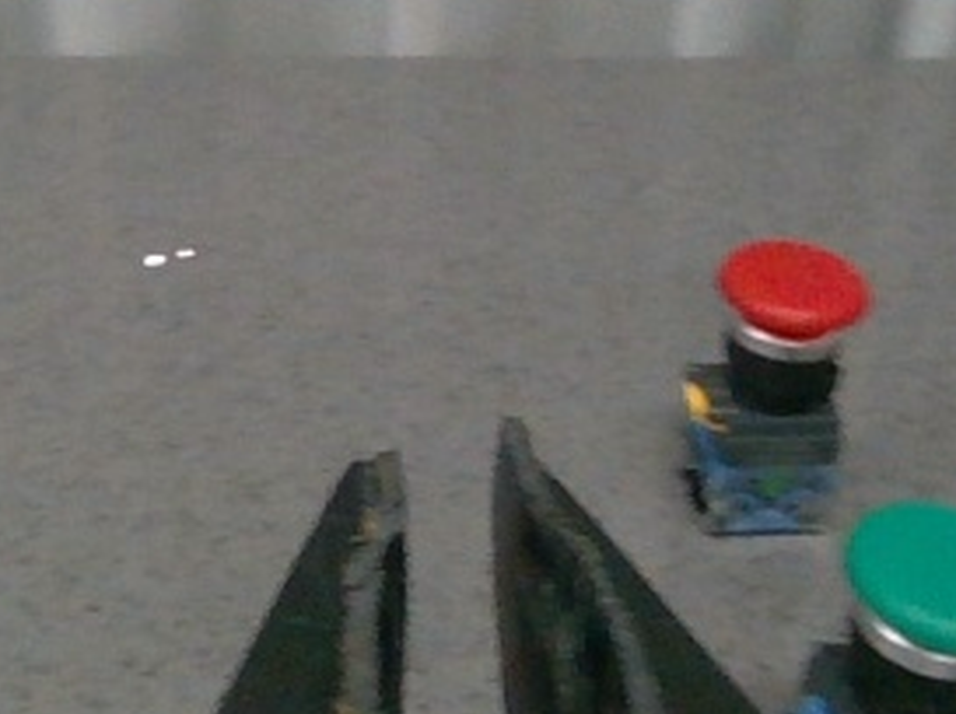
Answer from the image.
Sorting the image centre and the red-capped button at x=796, y=292 by x ascending, which comes first, the object or the centre? Format: JSON -> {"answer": "the centre"}
Which side should I shove the green button at x=936, y=572 from, right or left, so it slides out of the frame across the closer side edge? Format: JSON -> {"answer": "left"}
After turning the picture upside down, would the red-capped button at x=796, y=292 end up nearer the bottom edge than the green button at x=936, y=572? Format: JSON -> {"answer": "yes"}
